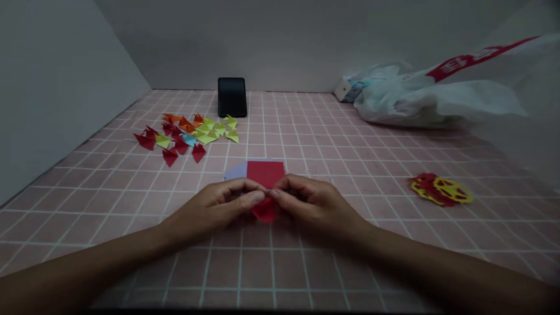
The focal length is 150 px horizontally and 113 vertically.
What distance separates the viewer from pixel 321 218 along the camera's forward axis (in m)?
0.17

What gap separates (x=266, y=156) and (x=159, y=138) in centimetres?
24.4

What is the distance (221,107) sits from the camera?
0.39 m

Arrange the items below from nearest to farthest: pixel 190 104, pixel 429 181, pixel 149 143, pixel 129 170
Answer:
pixel 129 170
pixel 149 143
pixel 429 181
pixel 190 104

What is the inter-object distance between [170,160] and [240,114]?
234 millimetres

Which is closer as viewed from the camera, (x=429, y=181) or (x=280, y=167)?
(x=280, y=167)

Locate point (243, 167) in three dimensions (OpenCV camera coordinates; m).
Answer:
(-0.071, 0.025, 0.285)

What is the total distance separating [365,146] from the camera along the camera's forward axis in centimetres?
38.9

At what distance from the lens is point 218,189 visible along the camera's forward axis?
16.7 centimetres

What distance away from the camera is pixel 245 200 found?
0.551 ft

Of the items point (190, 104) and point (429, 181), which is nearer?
point (429, 181)

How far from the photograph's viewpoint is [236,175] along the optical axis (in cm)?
27.3

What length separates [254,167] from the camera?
0.28 meters

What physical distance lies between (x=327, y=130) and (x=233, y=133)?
0.24 metres

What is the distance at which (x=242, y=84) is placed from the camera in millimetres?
416

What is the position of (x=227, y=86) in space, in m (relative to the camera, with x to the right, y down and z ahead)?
(-0.150, -0.267, 0.402)

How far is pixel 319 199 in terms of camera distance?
6.91 inches

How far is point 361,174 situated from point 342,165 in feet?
0.12

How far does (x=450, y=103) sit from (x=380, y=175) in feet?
0.72

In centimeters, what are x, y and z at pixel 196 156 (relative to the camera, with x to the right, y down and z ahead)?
(-16.9, -0.2, 28.0)

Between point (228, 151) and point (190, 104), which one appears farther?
point (190, 104)

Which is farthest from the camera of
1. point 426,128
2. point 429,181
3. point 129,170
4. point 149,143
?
point 426,128

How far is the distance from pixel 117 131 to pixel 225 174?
0.992 feet
